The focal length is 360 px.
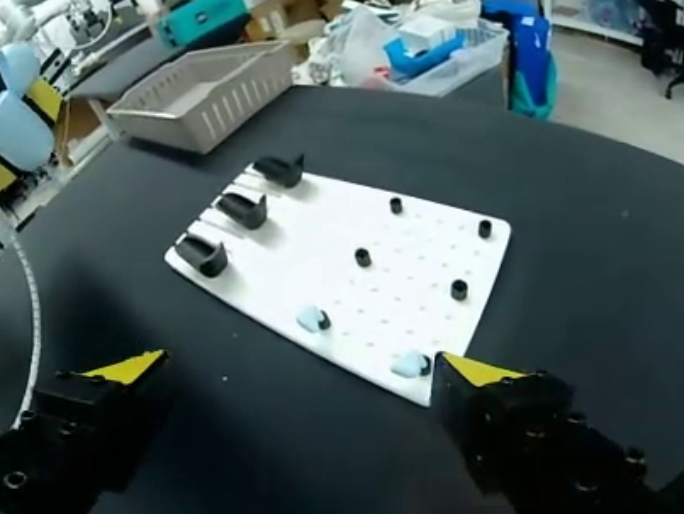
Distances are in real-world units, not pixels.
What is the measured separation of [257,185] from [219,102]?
17.9cm

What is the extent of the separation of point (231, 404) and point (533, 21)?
4.467 ft

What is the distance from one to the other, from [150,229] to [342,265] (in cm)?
26.4

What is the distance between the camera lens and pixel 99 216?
46.0 centimetres

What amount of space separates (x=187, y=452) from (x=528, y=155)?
1.348 ft

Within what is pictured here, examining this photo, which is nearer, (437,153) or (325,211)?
(325,211)

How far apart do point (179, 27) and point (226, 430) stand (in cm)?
143.6

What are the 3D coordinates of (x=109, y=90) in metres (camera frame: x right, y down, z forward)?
(-0.940, -0.671, 1.119)

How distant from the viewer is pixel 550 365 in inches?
8.08

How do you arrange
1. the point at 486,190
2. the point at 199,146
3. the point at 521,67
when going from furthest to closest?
the point at 521,67
the point at 199,146
the point at 486,190

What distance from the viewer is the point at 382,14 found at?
39.37 inches

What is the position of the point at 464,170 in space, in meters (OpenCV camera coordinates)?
(0.123, -0.084, 0.336)

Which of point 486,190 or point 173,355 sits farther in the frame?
point 486,190

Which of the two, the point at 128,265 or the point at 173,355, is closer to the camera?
the point at 173,355

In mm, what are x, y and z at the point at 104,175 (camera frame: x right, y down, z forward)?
(-443, -147, 551)

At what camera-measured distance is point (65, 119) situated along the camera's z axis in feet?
7.058

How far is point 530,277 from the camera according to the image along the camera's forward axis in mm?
249

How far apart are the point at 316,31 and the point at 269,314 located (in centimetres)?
218.9

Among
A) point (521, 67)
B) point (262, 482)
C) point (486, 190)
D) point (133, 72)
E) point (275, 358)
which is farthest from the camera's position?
point (133, 72)

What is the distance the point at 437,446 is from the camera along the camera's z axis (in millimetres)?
196

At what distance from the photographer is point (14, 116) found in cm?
8.1

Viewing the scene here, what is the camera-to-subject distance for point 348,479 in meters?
0.194

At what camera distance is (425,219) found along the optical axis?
0.298m
